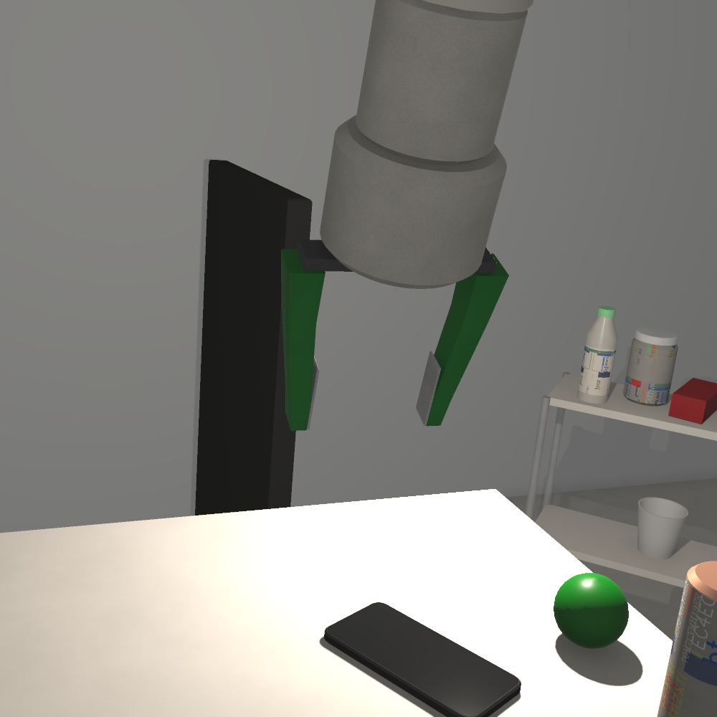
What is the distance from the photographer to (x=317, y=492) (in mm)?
2975

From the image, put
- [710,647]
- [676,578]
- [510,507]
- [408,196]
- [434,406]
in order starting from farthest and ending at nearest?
1. [676,578]
2. [510,507]
3. [710,647]
4. [434,406]
5. [408,196]

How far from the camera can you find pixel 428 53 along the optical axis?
0.336m

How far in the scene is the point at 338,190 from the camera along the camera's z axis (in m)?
0.377

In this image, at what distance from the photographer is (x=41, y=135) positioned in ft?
7.779

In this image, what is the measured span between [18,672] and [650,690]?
0.447 meters

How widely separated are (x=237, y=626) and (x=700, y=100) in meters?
2.832

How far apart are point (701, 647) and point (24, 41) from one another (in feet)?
7.302

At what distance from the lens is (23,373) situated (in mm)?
2533

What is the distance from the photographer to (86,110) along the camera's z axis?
2392mm

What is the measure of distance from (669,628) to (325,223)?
2429mm

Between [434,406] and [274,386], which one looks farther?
[274,386]

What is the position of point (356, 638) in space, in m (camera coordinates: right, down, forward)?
(-0.001, 0.209, 0.697)

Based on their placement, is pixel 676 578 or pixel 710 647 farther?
pixel 676 578

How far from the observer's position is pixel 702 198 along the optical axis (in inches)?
124.82

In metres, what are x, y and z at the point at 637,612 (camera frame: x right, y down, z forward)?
(0.233, 0.213, 0.783)

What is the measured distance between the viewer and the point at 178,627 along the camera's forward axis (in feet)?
2.316

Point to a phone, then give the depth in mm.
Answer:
(423, 662), 676 mm
